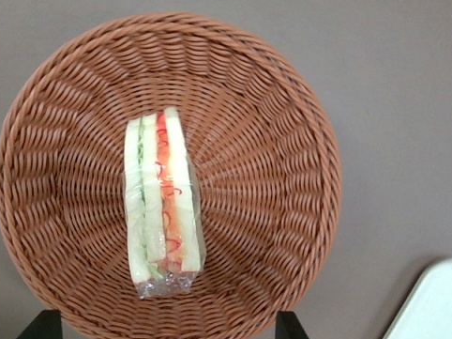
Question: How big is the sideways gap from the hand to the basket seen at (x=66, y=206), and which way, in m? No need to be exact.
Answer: left by 0.11

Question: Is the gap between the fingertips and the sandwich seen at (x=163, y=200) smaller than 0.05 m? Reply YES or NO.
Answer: NO

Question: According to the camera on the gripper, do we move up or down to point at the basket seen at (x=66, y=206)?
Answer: up

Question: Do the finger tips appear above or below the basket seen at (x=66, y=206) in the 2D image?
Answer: below

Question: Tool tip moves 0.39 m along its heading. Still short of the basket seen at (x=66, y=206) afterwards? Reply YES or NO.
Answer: NO

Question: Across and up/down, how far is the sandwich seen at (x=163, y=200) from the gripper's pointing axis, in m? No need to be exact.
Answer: left by 0.01; up by 0.04

